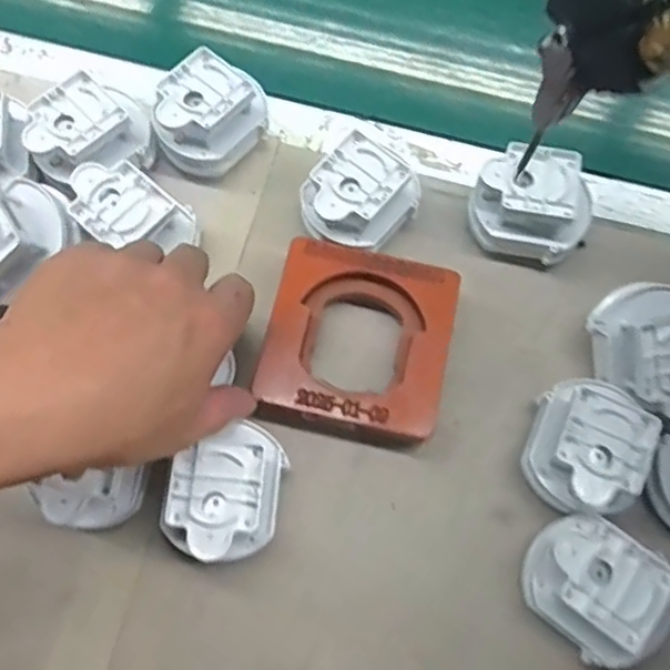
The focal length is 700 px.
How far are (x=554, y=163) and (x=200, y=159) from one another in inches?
8.19

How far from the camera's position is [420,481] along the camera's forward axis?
1.275 ft

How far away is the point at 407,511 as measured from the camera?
0.384m

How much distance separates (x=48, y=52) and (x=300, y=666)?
0.419m

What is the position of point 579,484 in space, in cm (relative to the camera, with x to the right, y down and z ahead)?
(12.1, 7.4, 34.5)

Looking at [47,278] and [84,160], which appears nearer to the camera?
[47,278]

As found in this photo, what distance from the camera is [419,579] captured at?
37.4 cm

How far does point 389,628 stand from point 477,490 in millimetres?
87

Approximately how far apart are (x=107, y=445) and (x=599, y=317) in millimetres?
269

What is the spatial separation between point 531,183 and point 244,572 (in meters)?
0.268

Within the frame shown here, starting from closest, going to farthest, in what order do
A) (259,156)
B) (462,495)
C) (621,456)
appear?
(621,456) < (462,495) < (259,156)

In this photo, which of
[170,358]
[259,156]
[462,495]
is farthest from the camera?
[259,156]

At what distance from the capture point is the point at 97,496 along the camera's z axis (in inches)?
13.25

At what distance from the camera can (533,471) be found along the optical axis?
0.373 meters

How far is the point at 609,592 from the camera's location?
0.328 meters

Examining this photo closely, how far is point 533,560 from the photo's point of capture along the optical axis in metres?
0.359

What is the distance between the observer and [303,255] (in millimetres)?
398

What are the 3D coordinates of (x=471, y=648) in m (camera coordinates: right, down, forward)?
(0.071, 0.162, 0.360)

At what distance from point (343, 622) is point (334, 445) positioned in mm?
93

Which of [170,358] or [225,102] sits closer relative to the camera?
[170,358]

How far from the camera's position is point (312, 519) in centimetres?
38.1

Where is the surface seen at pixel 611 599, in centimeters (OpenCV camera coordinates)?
(13.0, 12.4, 32.7)

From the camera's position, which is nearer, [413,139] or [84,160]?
[84,160]
